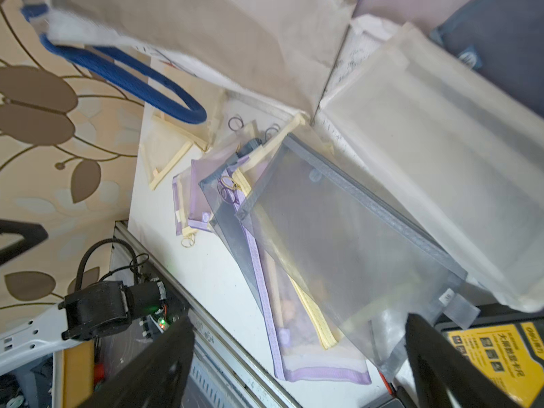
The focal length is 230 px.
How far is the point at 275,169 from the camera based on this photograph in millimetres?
328

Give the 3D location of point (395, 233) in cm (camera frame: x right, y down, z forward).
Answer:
(13.2, 2.9, 23.0)

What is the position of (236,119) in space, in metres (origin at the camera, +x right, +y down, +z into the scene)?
(-0.058, -0.135, 0.394)

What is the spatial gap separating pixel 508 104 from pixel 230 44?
0.229 metres

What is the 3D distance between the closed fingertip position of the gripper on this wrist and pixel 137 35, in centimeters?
18.1

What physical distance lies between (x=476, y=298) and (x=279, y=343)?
22.0 centimetres

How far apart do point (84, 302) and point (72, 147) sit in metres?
0.407

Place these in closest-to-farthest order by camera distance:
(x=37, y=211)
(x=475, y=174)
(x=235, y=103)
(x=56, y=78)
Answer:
(x=475, y=174), (x=235, y=103), (x=56, y=78), (x=37, y=211)

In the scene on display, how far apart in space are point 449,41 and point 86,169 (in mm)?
827

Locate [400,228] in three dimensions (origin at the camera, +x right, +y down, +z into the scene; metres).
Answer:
(0.135, 0.024, 0.227)

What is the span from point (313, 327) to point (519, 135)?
0.273m

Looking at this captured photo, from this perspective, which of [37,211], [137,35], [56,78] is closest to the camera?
[137,35]

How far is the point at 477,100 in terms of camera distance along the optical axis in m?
0.174

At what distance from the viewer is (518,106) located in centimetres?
15.4

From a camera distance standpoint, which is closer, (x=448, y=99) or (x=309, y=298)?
(x=448, y=99)

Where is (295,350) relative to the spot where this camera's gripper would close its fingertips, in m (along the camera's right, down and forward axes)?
(0.020, 0.121, 0.191)

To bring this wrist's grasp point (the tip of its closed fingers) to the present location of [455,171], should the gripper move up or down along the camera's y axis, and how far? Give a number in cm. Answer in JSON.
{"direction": "up", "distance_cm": 7.5}

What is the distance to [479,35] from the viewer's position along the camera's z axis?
0.177 m

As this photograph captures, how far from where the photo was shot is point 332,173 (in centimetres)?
27.5

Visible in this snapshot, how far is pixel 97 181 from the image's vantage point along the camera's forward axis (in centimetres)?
70.5

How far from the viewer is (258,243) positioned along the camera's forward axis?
0.326 m

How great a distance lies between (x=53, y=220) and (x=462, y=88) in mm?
892

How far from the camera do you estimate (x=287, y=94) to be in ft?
0.843

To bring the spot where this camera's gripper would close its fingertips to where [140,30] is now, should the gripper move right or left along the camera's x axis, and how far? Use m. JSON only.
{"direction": "left", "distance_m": 0.092}

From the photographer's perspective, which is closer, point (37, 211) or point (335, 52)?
point (335, 52)

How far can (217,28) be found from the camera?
18.9 cm

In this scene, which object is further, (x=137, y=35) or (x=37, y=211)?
(x=37, y=211)
